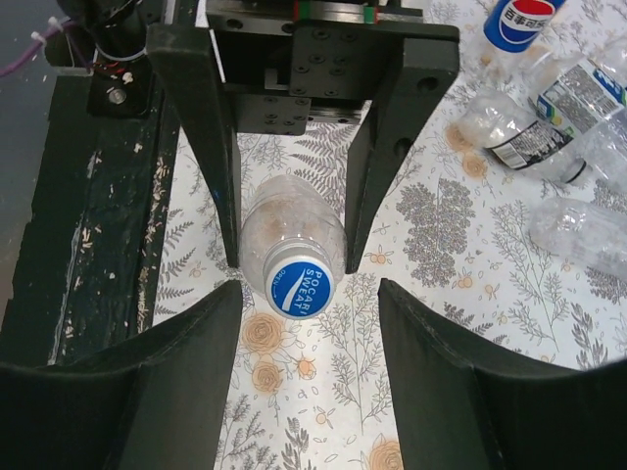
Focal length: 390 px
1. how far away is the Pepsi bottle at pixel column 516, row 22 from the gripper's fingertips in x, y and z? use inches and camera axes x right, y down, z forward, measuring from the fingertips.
(8.3, -9.6, 9.7)
